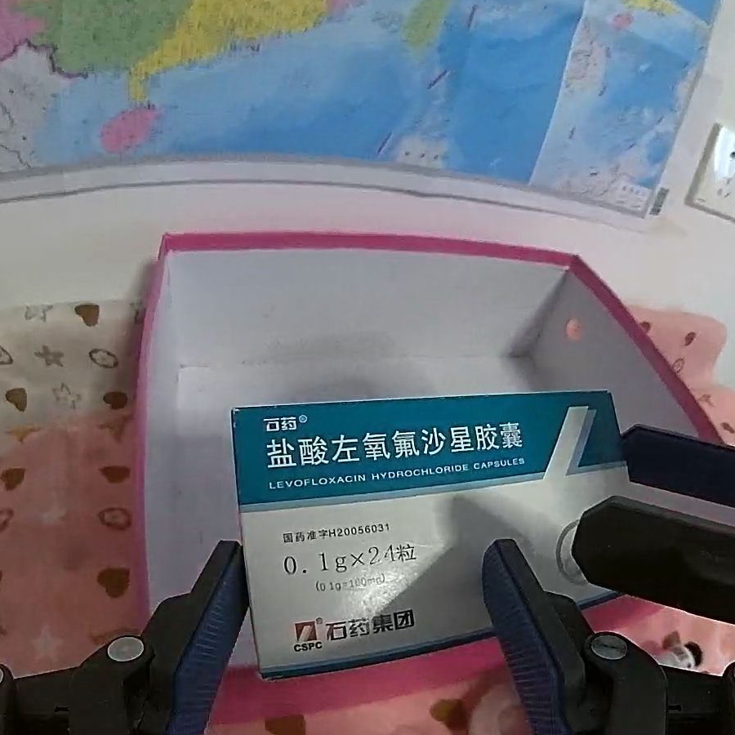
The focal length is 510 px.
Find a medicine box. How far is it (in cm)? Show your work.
Location: (408, 466)
Endpoints: (423, 398), (438, 649)
Size in pixels = √((438 − 423)² + (649 − 398)²) = 251 px
True size ≈ 6.4 cm
Distance = focal length × true size / size in pixels = 510 × 6.4 / 251 = 13.0 cm
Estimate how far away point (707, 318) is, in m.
0.47
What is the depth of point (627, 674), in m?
0.07
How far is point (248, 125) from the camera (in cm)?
25.7
